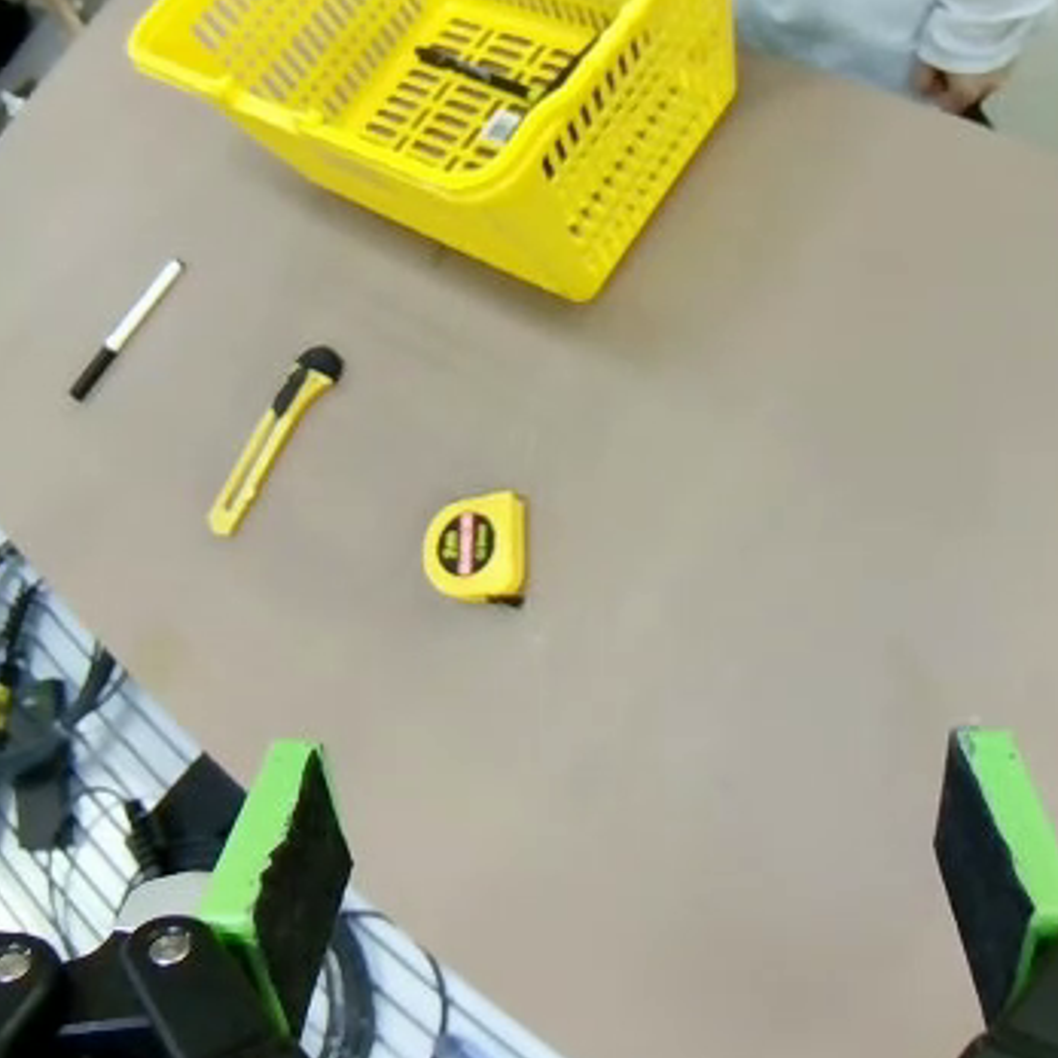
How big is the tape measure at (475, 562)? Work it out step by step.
Physical size ≈ 6.0 cm
Edges: (475, 498), (475, 602)
Size in pixels = 602 − 498 = 104 px
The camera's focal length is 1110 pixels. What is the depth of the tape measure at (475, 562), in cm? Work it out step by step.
Distance = focal length × physical size / size in pixels = 1110 × 6.0 / 104 = 64.0 cm
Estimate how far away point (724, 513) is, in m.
0.617
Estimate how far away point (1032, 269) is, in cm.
62.8
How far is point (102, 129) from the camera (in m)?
0.923
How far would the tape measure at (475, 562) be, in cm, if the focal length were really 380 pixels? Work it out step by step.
Distance = focal length × physical size / size in pixels = 380 × 6.0 / 104 = 21.9 cm
